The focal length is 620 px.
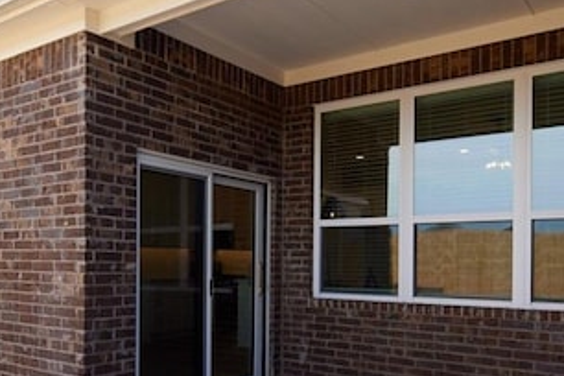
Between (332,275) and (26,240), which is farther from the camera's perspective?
(332,275)

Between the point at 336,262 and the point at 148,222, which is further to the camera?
the point at 336,262

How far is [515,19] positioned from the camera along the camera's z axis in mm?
5065

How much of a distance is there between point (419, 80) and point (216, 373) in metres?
3.22

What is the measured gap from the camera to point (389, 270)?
5.78 m

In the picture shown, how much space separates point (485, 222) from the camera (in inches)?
208

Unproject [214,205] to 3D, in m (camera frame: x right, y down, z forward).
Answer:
(-0.62, 0.15, 5.71)

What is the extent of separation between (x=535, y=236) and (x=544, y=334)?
2.45 feet

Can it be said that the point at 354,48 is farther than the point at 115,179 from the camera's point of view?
Yes

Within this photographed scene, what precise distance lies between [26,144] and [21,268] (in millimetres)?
980

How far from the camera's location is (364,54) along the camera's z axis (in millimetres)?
5884

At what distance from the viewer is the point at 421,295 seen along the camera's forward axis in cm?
560

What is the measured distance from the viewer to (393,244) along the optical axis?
5.75m

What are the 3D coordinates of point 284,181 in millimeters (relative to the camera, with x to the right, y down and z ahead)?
(23, -74, 6467)

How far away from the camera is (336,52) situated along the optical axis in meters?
5.87

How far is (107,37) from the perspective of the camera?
4.64 meters

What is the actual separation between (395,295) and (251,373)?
165 centimetres

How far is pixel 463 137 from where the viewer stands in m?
5.43

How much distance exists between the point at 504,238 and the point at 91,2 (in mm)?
3713

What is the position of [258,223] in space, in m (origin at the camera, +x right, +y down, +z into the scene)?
(-0.24, 0.36, 6.30)

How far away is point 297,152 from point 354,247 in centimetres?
115
